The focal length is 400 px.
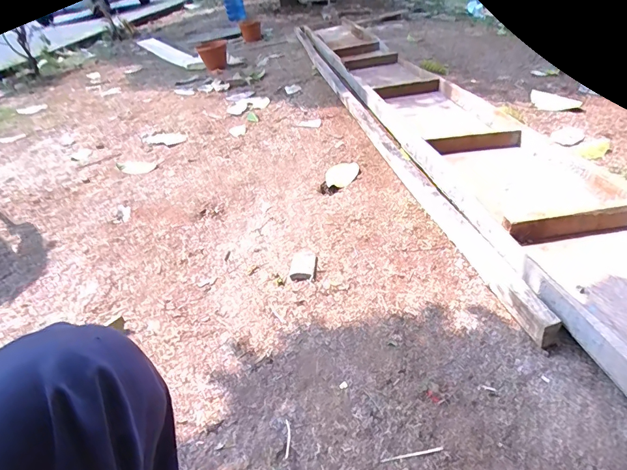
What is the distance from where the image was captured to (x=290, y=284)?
37.15 inches

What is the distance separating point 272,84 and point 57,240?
1524 mm

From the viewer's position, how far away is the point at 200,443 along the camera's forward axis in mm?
657

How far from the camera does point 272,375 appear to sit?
0.747 metres

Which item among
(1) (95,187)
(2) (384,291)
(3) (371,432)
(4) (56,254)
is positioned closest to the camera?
(3) (371,432)

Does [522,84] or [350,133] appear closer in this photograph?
[350,133]

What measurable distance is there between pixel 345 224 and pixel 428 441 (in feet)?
2.000

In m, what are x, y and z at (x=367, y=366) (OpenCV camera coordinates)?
(0.100, 0.245, 0.739)

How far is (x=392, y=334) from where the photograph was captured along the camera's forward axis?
78.8 cm

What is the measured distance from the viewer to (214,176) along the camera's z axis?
144.3cm

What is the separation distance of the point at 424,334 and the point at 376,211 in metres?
0.445

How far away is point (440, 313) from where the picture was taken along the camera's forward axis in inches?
32.44

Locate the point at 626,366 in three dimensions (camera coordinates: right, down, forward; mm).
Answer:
(462, 194, 587)

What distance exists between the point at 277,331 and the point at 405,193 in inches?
24.32

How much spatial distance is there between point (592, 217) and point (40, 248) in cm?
148.6

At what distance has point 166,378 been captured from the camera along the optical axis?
2.513 feet

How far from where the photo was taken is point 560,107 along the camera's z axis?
1647 mm

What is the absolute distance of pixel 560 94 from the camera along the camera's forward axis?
1784mm

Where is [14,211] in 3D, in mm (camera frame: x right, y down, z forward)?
(-1090, -87, 1450)

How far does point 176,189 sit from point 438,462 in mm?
1115

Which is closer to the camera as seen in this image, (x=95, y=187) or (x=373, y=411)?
(x=373, y=411)

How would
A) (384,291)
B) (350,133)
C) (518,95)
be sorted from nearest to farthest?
(384,291)
(350,133)
(518,95)

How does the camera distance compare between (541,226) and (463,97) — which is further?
(463,97)
